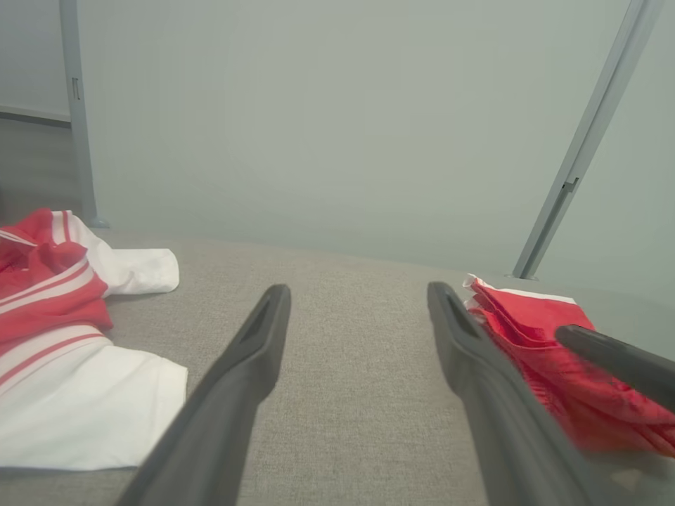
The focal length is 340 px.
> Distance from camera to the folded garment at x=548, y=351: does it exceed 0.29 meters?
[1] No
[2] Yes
1
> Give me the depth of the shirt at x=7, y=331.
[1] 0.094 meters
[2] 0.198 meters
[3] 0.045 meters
2
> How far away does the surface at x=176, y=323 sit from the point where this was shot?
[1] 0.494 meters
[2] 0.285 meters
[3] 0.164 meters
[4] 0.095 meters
2
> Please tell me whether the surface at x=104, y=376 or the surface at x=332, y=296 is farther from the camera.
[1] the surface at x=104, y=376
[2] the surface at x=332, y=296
2
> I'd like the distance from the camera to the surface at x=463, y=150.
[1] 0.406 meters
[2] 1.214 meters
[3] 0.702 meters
3
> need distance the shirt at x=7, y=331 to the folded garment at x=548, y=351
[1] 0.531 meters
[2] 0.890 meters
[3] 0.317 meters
3
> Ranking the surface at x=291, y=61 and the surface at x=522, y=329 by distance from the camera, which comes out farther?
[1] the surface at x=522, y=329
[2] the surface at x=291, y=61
2
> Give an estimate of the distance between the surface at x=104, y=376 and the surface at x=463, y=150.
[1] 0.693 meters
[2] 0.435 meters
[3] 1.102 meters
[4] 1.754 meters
1
